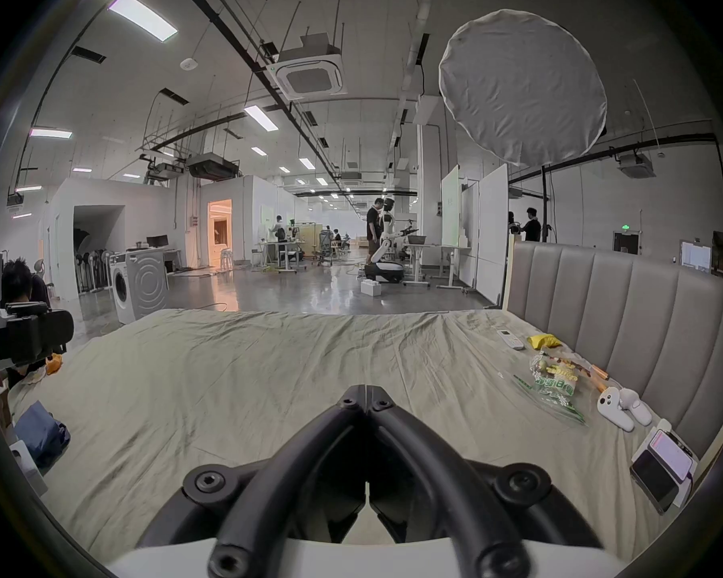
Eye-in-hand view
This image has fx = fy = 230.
[INFO] the spot at pixel (269, 105) z distance from camera: 3.54 m
[INFO] the spot at pixel (499, 294) to the spot at pixel (328, 197) straight line: 6.46 m
[INFO] which farther the spot at pixel (320, 391) or the spot at pixel (328, 197): the spot at pixel (328, 197)
[INFO] nearer the camera, the spot at pixel (266, 424) or the spot at pixel (317, 209): the spot at pixel (266, 424)
